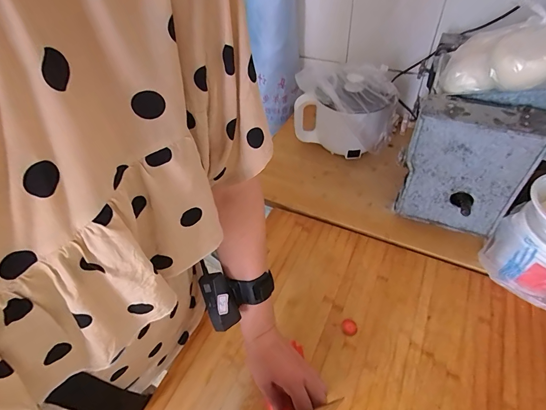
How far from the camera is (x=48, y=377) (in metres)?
0.250

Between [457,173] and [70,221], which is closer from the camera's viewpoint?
[70,221]

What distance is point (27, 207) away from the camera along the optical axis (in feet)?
0.592

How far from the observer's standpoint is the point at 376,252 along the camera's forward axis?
2.074 ft

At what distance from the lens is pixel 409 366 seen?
1.630 feet

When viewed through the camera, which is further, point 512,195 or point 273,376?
point 512,195

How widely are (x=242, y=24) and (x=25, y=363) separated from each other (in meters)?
0.284

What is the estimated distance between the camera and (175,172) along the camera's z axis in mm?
240

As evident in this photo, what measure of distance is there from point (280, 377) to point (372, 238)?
1.099 feet

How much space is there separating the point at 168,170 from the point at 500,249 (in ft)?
1.921

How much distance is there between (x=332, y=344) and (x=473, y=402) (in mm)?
206

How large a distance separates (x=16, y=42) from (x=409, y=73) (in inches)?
34.49

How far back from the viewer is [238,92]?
10.50 inches

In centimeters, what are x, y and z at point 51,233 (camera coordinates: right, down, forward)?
(-13.2, 1.7, 19.5)

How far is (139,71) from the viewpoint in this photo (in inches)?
7.71

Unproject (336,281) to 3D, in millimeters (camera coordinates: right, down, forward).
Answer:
(116, 140, 603)

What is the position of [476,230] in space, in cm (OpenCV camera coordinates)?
(36.4, 4.6, 58.8)

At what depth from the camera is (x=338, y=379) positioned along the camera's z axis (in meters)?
0.495

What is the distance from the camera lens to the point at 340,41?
0.853 m

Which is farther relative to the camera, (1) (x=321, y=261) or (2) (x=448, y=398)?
(1) (x=321, y=261)

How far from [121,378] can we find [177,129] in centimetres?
28.4

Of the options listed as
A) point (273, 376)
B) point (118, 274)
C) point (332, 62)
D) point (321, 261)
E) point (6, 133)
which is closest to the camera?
point (6, 133)

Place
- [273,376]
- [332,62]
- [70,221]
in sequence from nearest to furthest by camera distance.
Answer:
[70,221] → [273,376] → [332,62]
